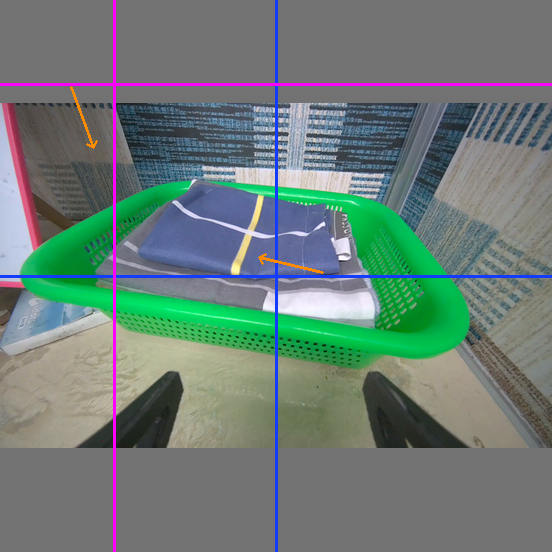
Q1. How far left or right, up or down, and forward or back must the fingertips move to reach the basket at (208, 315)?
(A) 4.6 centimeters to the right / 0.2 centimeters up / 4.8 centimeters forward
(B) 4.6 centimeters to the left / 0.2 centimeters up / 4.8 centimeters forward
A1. B

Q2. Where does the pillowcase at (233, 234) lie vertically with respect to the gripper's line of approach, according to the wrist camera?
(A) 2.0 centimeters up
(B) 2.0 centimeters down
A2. A

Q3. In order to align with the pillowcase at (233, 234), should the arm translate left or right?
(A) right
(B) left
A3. B

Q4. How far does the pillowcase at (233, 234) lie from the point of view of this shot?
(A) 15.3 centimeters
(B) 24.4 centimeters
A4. B

